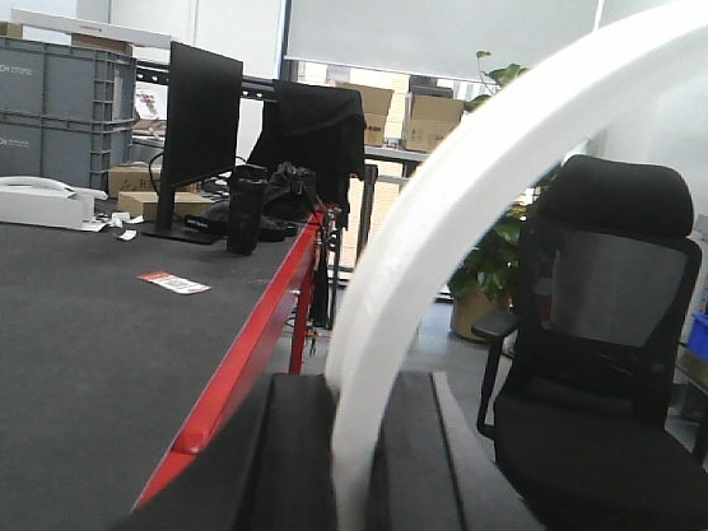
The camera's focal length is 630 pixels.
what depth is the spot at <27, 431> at approximately 64.1 cm
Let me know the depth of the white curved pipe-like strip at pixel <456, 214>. approximately 8.3 cm
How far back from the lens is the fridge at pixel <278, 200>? not found
